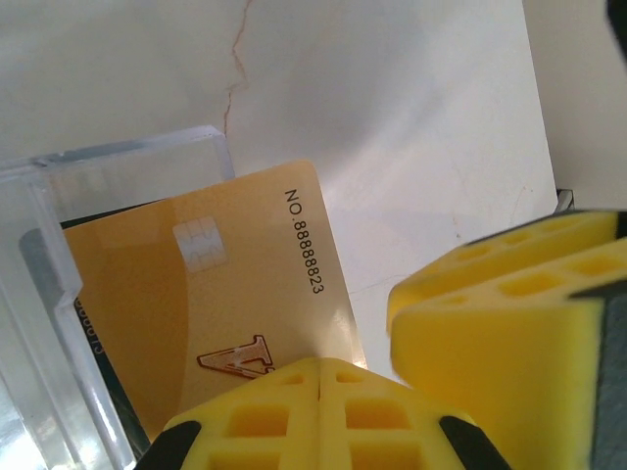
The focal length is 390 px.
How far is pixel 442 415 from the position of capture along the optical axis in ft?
0.207

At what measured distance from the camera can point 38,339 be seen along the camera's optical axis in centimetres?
10.6

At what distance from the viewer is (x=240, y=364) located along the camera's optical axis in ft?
0.283

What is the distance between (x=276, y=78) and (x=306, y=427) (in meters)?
0.139

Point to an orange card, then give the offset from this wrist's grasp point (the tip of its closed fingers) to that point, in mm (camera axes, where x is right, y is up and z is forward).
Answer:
[226, 295], offset (-21, 22, -10)

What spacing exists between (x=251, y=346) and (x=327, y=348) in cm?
1.7

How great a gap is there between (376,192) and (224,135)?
0.094m

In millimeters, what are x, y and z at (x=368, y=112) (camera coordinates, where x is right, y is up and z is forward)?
(28, 64, 200)

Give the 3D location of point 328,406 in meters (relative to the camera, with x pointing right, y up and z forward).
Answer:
(0.003, -0.030, 0.067)

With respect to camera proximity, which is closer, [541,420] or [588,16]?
[541,420]

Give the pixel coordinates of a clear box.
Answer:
(137, 152)

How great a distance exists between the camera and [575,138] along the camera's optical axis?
0.381 meters

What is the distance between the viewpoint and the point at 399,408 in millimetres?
68

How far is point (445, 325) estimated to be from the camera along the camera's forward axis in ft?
0.239

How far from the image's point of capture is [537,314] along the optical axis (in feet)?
0.198

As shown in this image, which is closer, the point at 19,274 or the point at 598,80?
the point at 19,274

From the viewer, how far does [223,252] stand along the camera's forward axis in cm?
8.2

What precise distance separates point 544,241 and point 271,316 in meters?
0.072

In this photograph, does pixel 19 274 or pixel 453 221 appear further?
pixel 453 221
